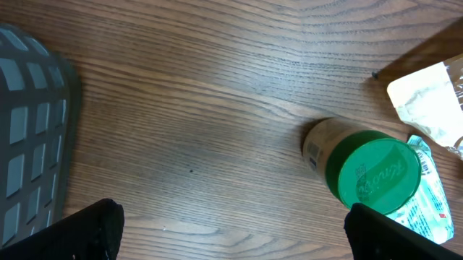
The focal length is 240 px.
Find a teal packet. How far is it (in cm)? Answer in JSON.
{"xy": [423, 214], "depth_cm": 24.8}
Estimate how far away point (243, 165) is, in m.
0.26
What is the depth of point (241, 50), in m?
0.23
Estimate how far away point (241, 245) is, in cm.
28.2
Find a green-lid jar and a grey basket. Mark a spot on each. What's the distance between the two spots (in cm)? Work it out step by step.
Green-lid jar: at (365, 163), depth ≈ 17.5 cm
Grey basket: at (39, 79), depth ≈ 15.9 cm
Offset in the image plane ≈ 24.0 cm
Depth offset = 17.5 − 15.9 = 1.6 cm
Straight-line distance = √(offset in the image plane² + depth offset²) = √(24.0² + 1.6²) = 24.1 cm
